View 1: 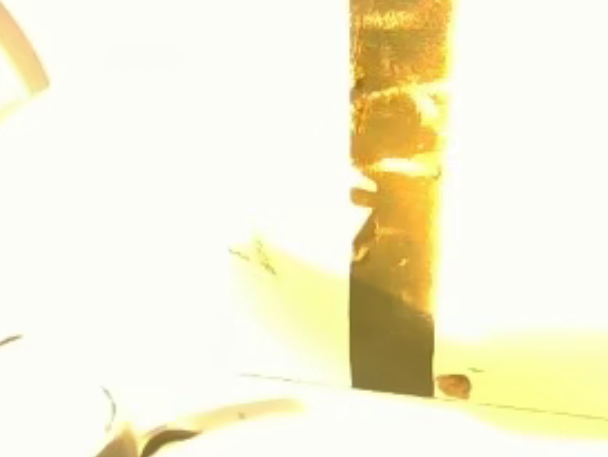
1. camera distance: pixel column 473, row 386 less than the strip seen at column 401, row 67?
no
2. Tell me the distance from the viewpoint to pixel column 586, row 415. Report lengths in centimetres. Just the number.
22.5
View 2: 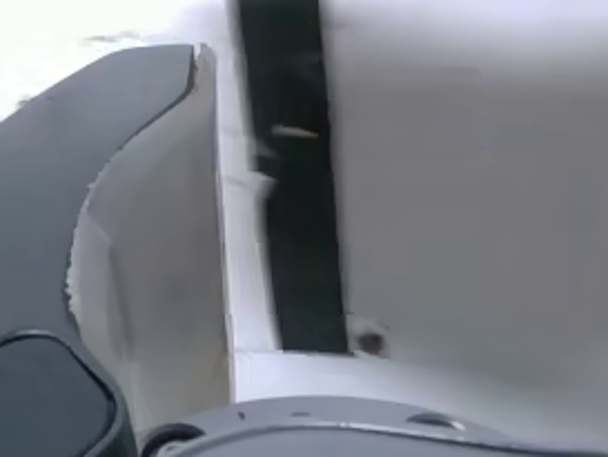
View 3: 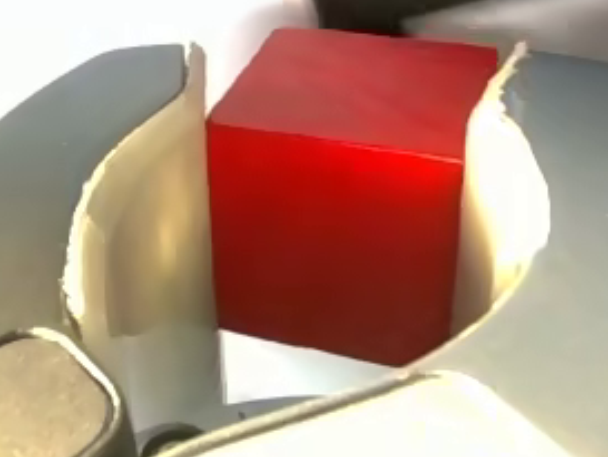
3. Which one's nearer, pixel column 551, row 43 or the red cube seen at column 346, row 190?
red cube seen at column 346, row 190
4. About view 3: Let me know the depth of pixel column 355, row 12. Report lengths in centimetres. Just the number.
17.5
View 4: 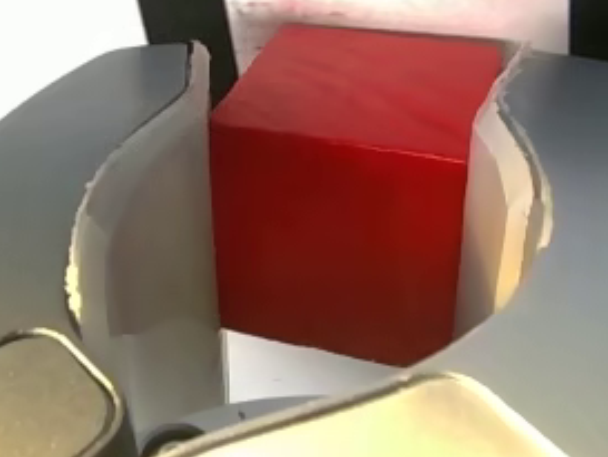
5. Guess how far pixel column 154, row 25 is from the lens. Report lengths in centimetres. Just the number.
16.8
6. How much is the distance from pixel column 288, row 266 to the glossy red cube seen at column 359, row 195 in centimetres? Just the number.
1.6
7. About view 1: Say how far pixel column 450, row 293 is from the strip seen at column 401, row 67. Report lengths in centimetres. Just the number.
5.9
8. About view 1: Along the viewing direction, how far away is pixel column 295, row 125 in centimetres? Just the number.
18.6
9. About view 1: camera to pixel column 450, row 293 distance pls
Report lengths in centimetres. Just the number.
20.8
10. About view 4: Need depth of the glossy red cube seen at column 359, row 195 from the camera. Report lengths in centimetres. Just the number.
12.2
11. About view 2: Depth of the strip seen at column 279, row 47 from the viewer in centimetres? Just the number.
18.9
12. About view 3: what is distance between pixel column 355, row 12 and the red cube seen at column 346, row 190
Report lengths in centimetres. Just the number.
6.8
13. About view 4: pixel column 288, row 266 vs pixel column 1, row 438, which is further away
pixel column 288, row 266
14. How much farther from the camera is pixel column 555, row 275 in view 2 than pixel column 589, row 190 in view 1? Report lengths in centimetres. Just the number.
3.0
